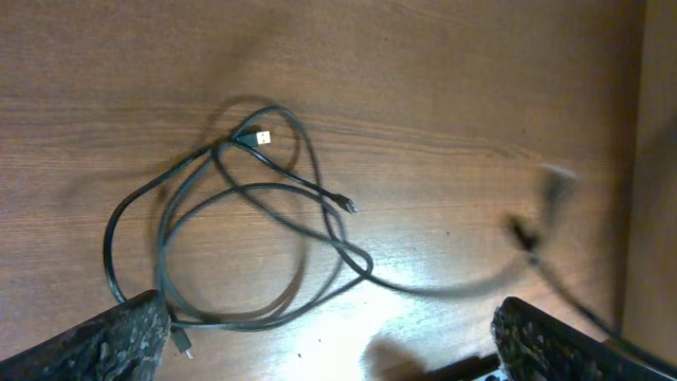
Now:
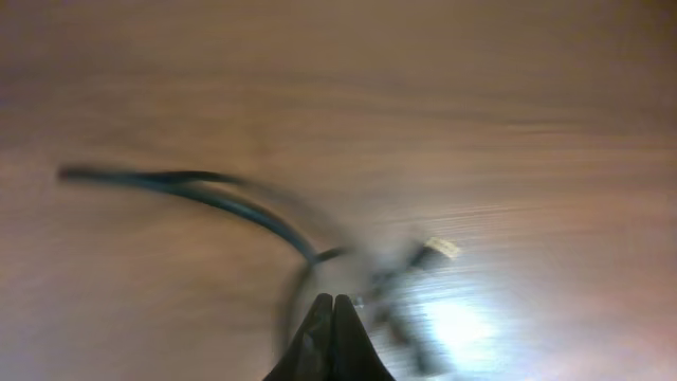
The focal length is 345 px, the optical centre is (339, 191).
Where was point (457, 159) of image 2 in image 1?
[424, 168]
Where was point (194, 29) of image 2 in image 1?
[257, 61]
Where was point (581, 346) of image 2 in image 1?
[489, 305]
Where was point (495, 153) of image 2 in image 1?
[451, 166]
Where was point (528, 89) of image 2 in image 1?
[481, 120]
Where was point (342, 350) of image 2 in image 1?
on the gripper
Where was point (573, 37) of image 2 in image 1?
[521, 83]
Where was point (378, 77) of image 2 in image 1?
[378, 105]
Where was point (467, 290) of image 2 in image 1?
[418, 260]
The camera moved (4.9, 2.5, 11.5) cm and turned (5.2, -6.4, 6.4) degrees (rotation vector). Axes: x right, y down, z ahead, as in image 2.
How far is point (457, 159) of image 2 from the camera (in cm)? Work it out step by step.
Match in image 1: (424, 168)
Lens distortion: small
Without the rotation = (424, 168) rotated by (-5.2, 6.4, -6.4) degrees = (464, 187)
Shift in y = 187 - 159 = 28 px
Pixels from centre = 187 - 191 = -4 px
Depth = (focal length * move down - pixels from centre * move ahead) / shift = (345 * 2.5 - (-4) * 11.5) / 28 = (862.5 - (-46)) / 28 = 908.5 / 28 = 32.4 cm
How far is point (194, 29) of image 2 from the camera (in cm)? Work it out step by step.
Match in image 1: (257, 61)
Lens distortion: small
Without the rotation = (257, 61) rotated by (-5.2, 6.4, -6.4) degrees = (287, 105)
Shift in x = 287 - 194 = 93 px
Pixels from centre = 287 - 339 = -52 px
Depth = (focal length * move right - pixels from centre * move ahead) / shift = (345 * 4.9 - (-52) * 11.5) / 93 = (1690.5 - (-598)) / 93 = 2288.5 / 93 = 24.6 cm
